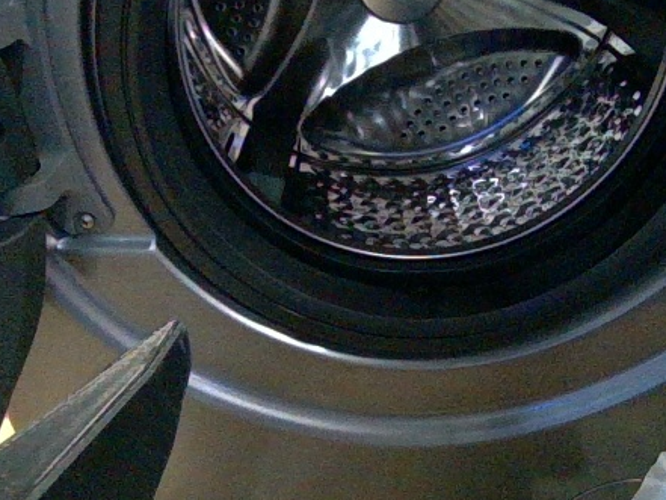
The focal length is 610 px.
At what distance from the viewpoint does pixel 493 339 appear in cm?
43.3

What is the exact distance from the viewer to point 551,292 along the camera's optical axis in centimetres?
42.1

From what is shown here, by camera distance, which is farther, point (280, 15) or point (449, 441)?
point (280, 15)

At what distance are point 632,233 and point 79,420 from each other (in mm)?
394

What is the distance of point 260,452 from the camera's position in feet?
1.602

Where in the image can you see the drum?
(464, 150)

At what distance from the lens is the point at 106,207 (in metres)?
0.363

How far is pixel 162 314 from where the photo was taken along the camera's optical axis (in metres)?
0.409

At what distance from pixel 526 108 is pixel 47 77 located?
62.0cm

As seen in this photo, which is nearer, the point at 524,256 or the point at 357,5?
the point at 524,256

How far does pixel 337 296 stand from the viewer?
0.439 m

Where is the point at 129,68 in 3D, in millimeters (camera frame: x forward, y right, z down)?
(314, -105, -93)

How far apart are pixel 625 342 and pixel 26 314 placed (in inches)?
15.16

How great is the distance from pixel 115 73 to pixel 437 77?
542 mm

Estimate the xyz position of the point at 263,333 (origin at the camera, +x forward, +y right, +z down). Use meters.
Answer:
(0.418, -0.047, 0.057)

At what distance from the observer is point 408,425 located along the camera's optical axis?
0.462m

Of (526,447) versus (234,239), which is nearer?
(234,239)

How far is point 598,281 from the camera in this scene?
1.344 ft
